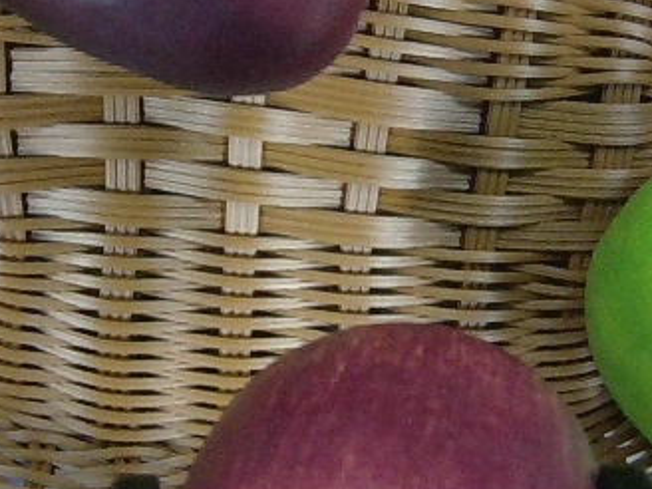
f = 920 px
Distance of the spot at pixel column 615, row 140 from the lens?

It's 24.5 centimeters away.

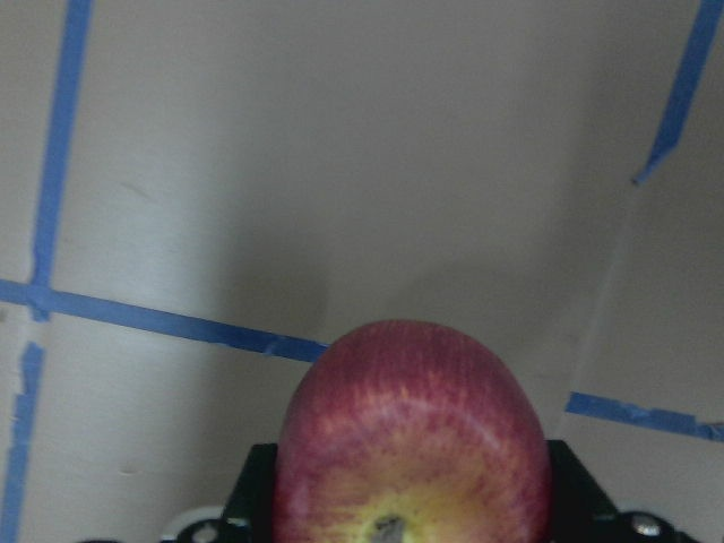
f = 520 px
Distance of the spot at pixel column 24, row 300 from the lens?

It's 22.9 centimeters away.

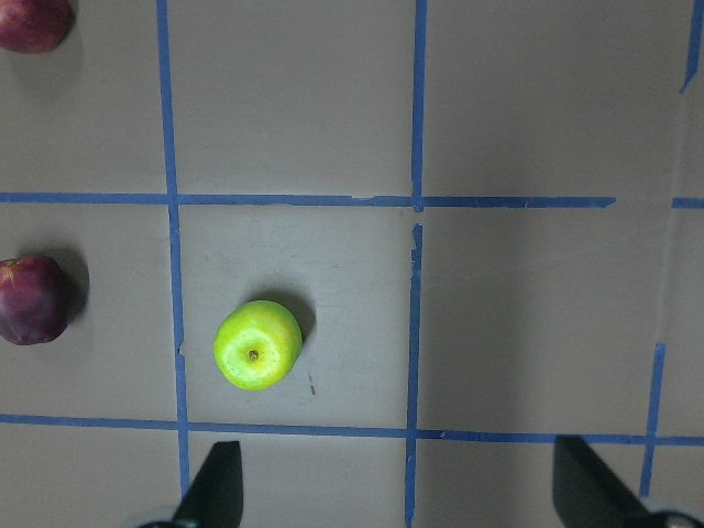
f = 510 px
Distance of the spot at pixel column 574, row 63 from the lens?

It's 46.0 centimeters away.

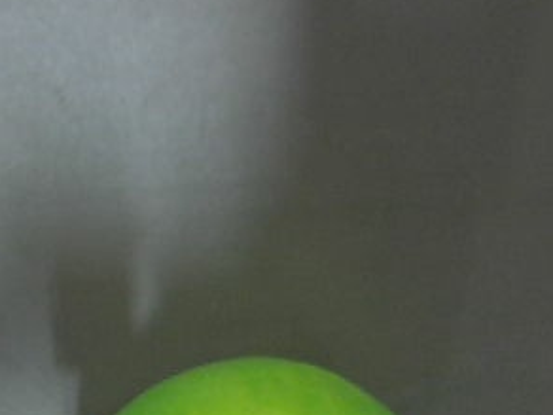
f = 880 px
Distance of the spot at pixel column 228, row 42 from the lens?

It's 17.4 centimeters away.

